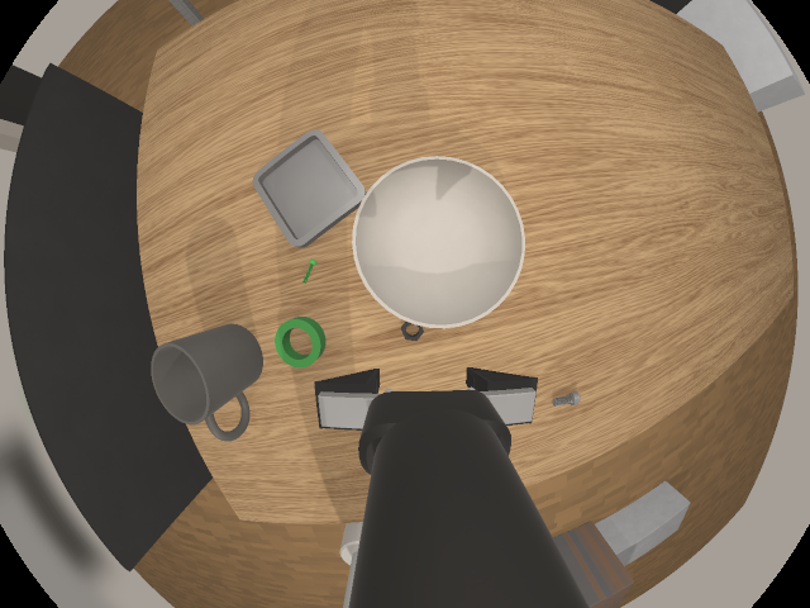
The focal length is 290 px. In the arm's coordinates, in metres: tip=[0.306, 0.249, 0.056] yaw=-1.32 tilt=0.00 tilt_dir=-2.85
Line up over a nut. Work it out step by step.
Nut: pixel (411, 336)
Spot straight below the gripper: (416, 337)
Error right in the picture ≈ -0.004 m
Error up in the picture ≈ 0.000 m
Picture right, in the arm's axes = (cos(yaw), sin(yaw)) = (cos(-1.32), sin(-1.32)) = (0.248, -0.969)
Picture up, in the arm's axes = (-sin(yaw), cos(yaw)) = (0.969, 0.248)
Move = error right × picture right + error up × picture up = -0.004 × (0.248, -0.969) + 0.000 × (0.969, 0.248) = (-0.001, 0.004) m
New position = tip + move = (0.306, 0.249) + (-0.001, 0.004) = (0.305, 0.253) m
Length of the move = √((-0.001)² + 0.004²) = 0.004 m
Already lined up (within 0.02 m)? 0.004 < 0.02, so yes
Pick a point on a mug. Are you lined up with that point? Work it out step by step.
Mug: pixel (219, 370)
Spot straight below the gripper: (416, 337)
Error right in the picture ≈ -0.168 m
Error up in the picture ≈ -0.017 m
Picture right, in the arm's axes = (cos(yaw), sin(yaw)) = (cos(-1.32), sin(-1.32)) = (0.248, -0.969)
Picture up, in the arm's axes = (-sin(yaw), cos(yaw)) = (0.969, 0.248)
Move = error right × picture right + error up × picture up = -0.168 × (0.248, -0.969) + (-0.017) × (0.969, 0.248) = (-0.058, 0.159) m
New position = tip + move = (0.306, 0.249) + (-0.058, 0.159) = (0.248, 0.408) m
Length of the move = √((-0.058)² + 0.159²) = 0.169 m
Lined up (within 0.02 m)? 0.169 ≥ 0.02, so no
